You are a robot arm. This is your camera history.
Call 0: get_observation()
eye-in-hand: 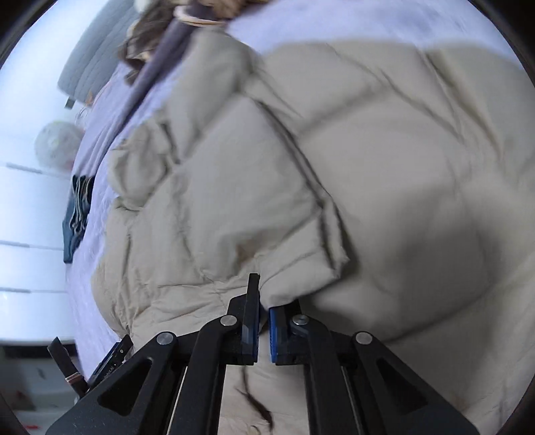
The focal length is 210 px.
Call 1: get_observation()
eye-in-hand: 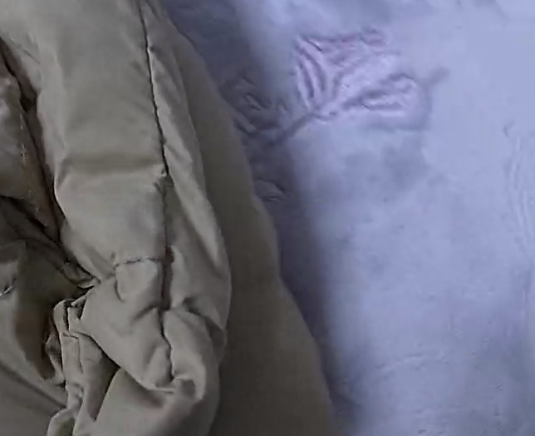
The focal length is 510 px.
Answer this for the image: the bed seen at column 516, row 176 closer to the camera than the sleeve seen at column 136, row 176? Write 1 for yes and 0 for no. 0
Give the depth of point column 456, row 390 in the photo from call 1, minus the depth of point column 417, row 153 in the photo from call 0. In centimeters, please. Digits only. 5.8
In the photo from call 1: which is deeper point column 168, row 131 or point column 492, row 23 point column 492, row 23
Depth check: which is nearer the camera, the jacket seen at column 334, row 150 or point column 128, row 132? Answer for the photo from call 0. jacket seen at column 334, row 150
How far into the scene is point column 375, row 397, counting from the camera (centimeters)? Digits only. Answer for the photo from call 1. 14.0
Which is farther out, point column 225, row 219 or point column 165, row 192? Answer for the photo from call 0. point column 165, row 192
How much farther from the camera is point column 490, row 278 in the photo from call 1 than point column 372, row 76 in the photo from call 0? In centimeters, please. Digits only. 5.6
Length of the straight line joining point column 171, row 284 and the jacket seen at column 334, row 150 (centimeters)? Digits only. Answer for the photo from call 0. 15.7
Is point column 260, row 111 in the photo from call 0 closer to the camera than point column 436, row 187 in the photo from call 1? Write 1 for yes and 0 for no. 1
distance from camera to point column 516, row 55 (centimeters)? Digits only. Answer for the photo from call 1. 16.8
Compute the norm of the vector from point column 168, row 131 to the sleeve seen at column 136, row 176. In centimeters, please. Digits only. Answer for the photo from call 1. 1.3
